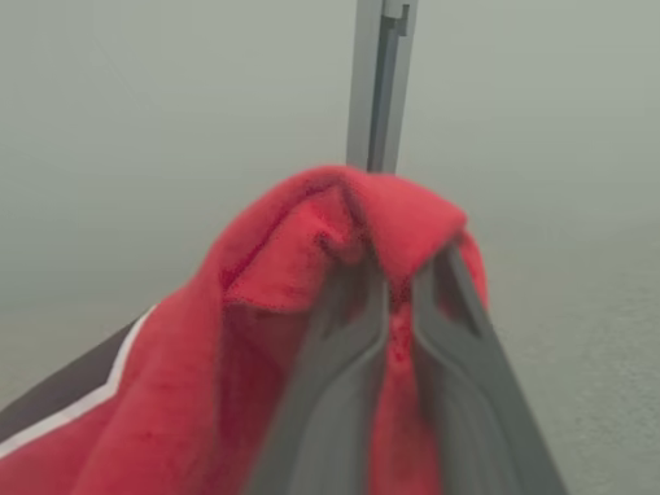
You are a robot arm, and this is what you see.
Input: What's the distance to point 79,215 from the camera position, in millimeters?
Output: ~661 mm.
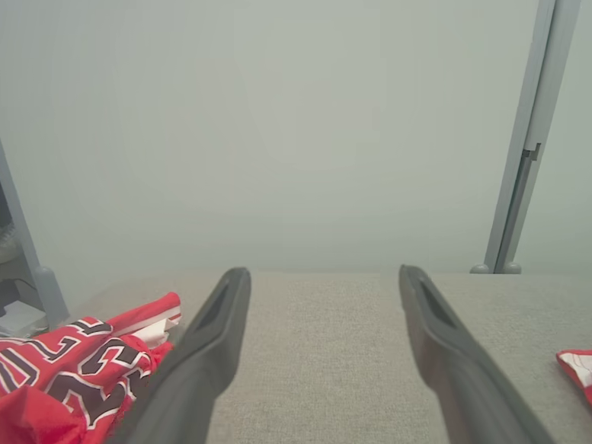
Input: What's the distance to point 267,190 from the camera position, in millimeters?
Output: ~755 mm.
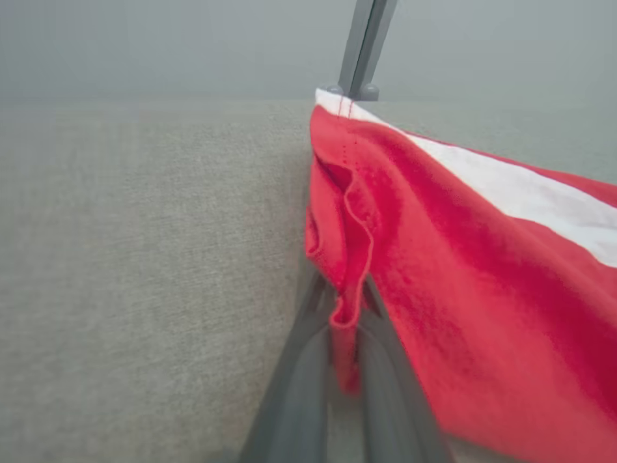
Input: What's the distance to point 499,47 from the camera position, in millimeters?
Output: ~596 mm.
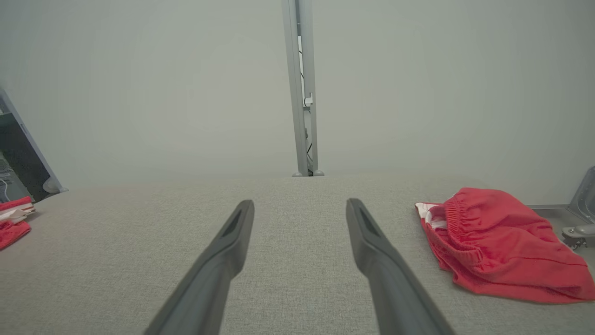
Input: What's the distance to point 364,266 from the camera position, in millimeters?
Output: ~84 mm.
